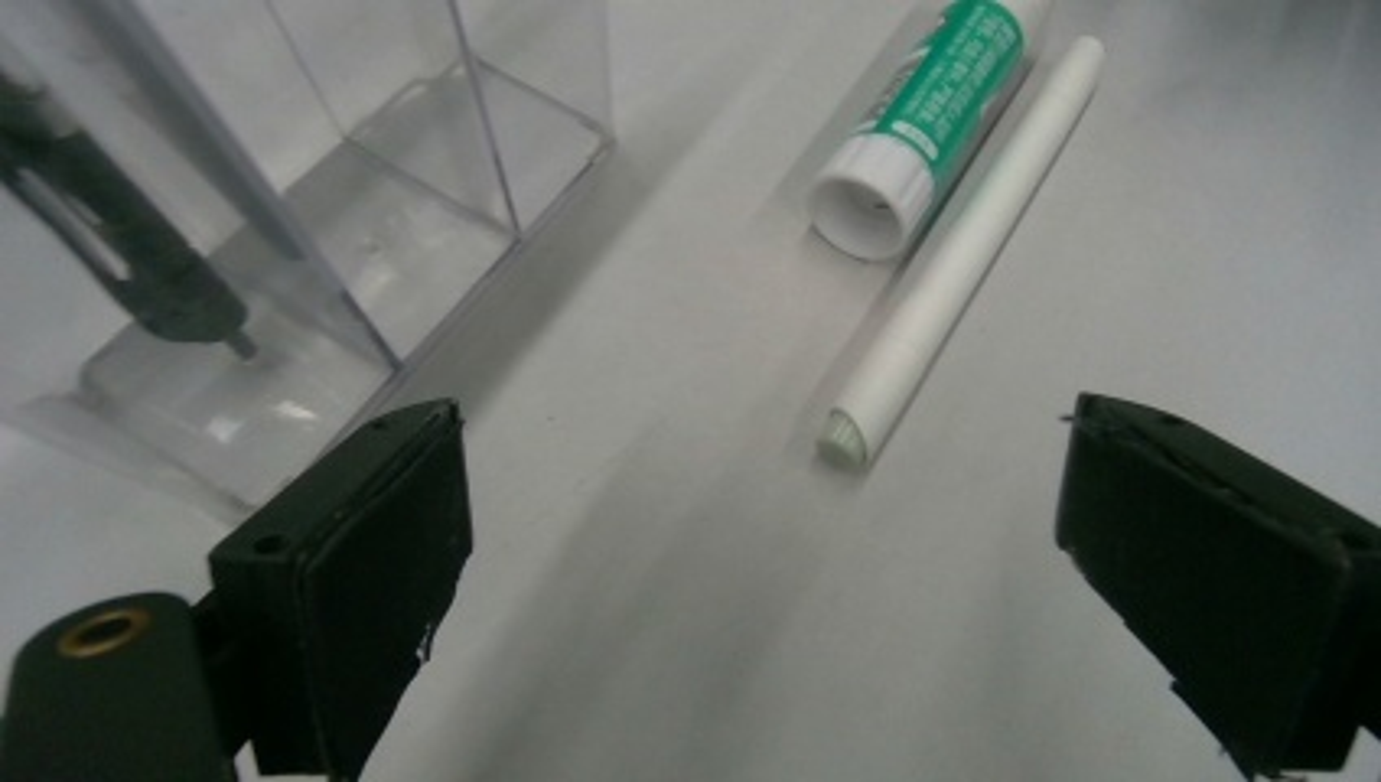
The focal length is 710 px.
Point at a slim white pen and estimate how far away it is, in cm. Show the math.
Location: (916, 327)
Opposite edges: (945, 238), (989, 266)
Size in the image = sqrt((989 - 945)**2 + (266 - 238)**2) = 52 px
Actual size ~ 1.2 cm
Distance from the camera = focal length * actual size / size in the image = 710 * 1.2 / 52 = 16.4 cm
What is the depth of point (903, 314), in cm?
15.7
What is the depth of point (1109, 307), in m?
0.168
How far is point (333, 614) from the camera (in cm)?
6.3
